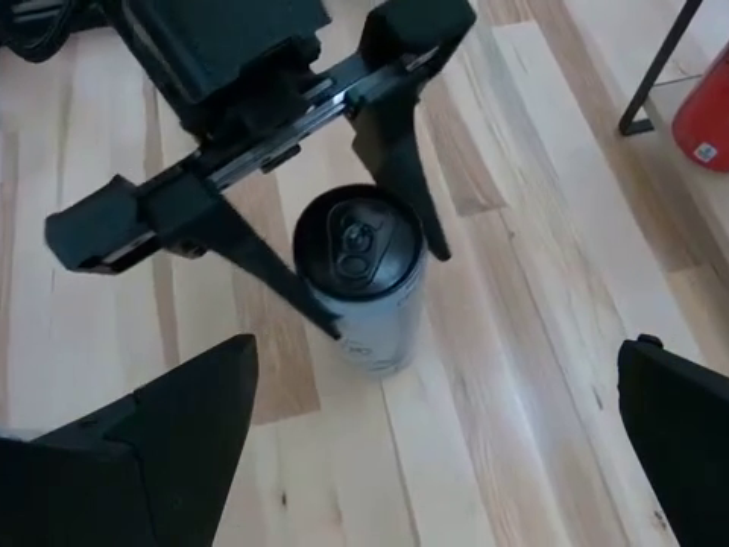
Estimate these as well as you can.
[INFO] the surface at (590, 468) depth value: 30.1cm
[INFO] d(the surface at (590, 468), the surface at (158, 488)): 30.5cm
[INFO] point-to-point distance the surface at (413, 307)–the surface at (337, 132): 23.3cm
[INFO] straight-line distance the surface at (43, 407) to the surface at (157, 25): 31.6cm
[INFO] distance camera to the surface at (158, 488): 6.8cm
